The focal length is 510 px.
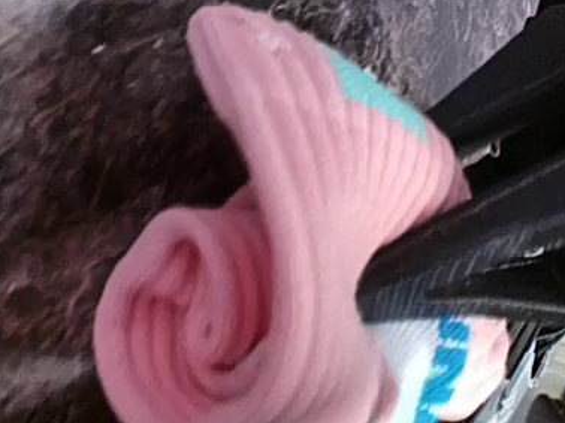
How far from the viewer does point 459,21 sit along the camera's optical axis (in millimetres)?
168

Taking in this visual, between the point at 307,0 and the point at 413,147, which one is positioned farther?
the point at 307,0

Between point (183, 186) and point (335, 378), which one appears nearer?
point (335, 378)

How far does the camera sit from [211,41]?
0.071 m

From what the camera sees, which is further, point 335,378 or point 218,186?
point 218,186

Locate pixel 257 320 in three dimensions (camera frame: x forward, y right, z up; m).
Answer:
(0.073, -0.004, -0.016)

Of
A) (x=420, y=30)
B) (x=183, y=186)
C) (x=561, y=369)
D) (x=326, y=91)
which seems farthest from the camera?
(x=561, y=369)

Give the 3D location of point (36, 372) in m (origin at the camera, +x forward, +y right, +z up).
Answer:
(0.080, -0.043, -0.028)

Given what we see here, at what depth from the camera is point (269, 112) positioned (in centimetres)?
6.5

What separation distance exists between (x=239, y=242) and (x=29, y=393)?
48mm

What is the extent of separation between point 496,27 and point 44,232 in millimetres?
192

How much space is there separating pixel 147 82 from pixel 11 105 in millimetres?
25

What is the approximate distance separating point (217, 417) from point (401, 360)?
0.047 metres

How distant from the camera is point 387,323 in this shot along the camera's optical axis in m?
0.100

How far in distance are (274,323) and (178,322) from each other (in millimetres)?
17

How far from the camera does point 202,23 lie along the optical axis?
73 millimetres

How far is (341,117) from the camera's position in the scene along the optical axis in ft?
0.234

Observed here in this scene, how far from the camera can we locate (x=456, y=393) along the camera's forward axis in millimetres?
117

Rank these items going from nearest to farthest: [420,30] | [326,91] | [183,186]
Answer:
[326,91] → [183,186] → [420,30]

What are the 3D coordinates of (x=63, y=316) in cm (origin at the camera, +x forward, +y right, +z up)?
(8.2, -3.8, -1.8)

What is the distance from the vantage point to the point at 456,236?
87 mm

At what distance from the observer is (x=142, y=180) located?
0.294ft
